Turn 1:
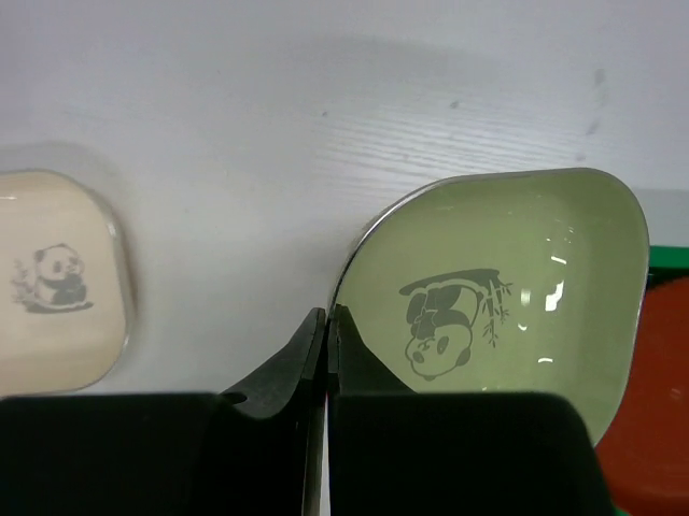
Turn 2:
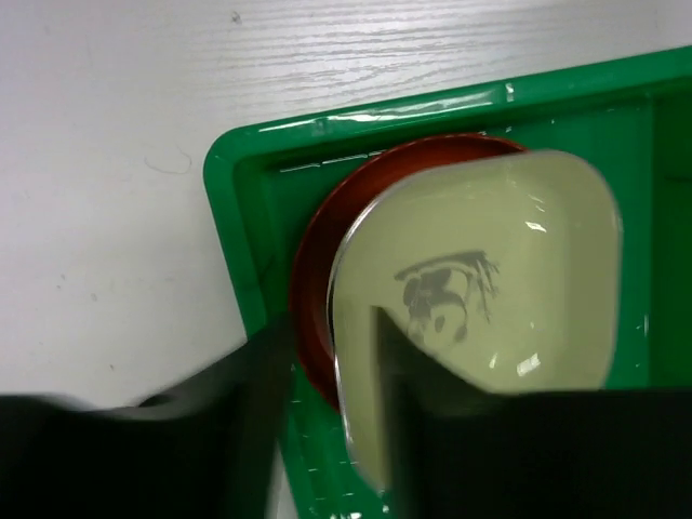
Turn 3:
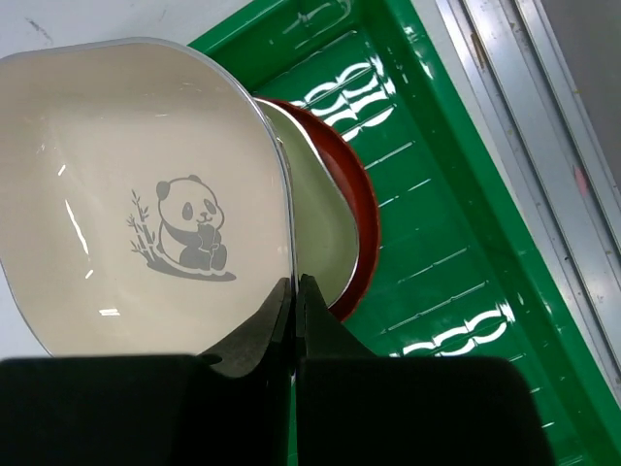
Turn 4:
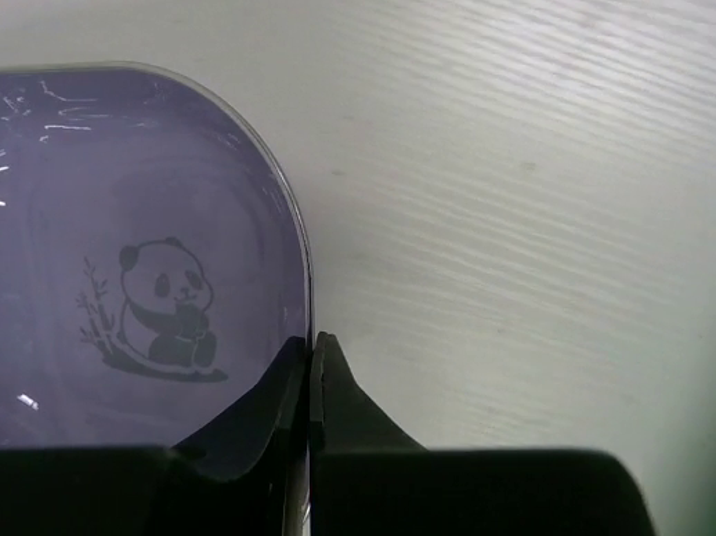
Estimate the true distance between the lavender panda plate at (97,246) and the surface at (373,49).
about 10.9 cm
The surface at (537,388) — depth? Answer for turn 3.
about 26.4 cm
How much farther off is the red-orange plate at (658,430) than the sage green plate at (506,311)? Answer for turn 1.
about 11.4 cm
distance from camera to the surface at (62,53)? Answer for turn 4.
about 17.0 cm
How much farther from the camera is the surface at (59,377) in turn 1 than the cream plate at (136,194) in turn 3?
13.9 cm
